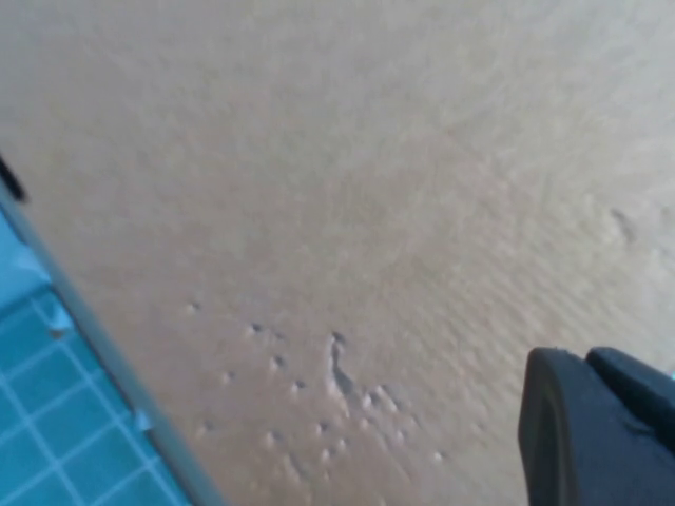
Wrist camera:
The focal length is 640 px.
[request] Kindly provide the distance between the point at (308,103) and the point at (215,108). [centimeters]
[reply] That's roughly 2.8 cm.
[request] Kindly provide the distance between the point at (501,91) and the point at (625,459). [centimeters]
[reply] That's roughly 14.3 cm.
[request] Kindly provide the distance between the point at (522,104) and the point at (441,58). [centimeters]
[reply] That's roughly 3.0 cm.
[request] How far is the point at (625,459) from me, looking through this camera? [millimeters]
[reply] The camera is 80 mm from the point at (625,459).
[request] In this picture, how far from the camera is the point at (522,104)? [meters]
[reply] 0.196 m or so.
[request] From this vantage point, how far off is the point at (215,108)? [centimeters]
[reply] Looks like 18.6 cm.
